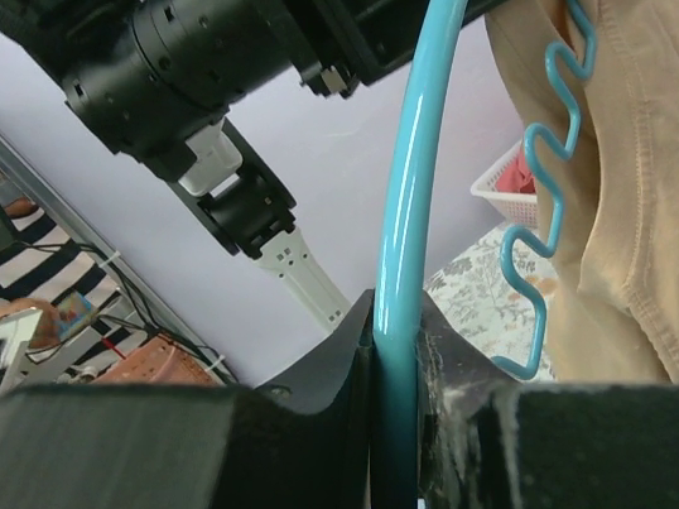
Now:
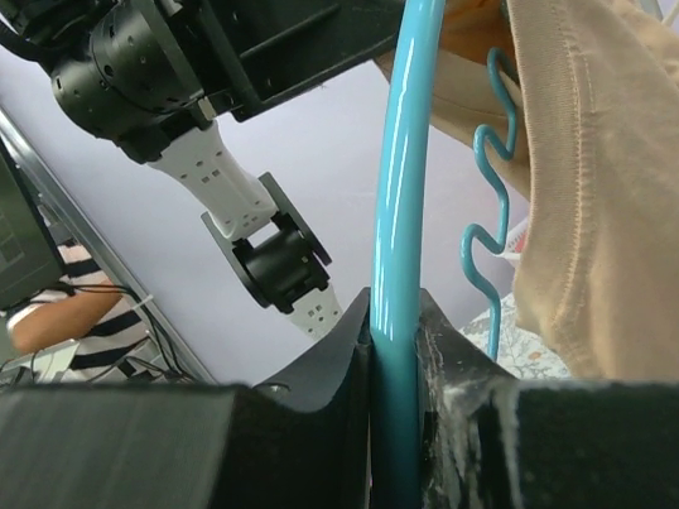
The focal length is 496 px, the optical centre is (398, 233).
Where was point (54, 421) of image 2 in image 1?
on the gripper
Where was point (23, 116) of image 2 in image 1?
out of view
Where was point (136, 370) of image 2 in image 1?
[111, 329]
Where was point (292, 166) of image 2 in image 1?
[256, 109]
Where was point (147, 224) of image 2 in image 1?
[104, 178]
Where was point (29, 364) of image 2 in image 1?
out of view
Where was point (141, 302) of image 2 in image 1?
[108, 259]
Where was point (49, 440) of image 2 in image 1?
on the gripper
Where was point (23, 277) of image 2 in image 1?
out of view
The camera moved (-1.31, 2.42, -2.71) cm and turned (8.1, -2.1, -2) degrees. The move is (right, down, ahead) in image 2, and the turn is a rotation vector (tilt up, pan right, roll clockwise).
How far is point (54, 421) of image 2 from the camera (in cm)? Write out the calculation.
In image 1: it moves with the camera, so can't triangulate
Depth ≈ 3.3 cm
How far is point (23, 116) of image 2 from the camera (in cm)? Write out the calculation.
In image 1: out of view, so can't triangulate
Depth ≈ 76.2 cm
